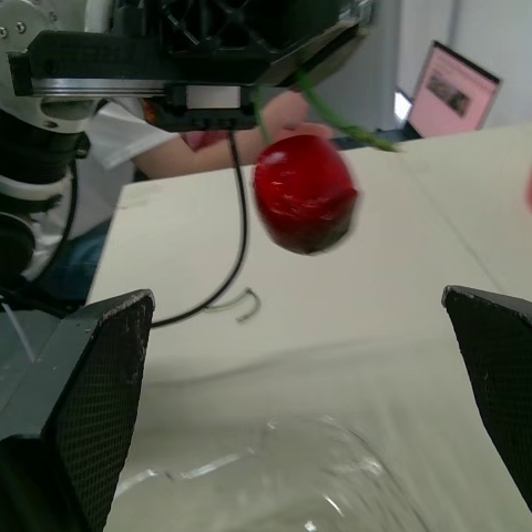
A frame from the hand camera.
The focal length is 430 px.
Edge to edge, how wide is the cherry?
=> 2.2 cm
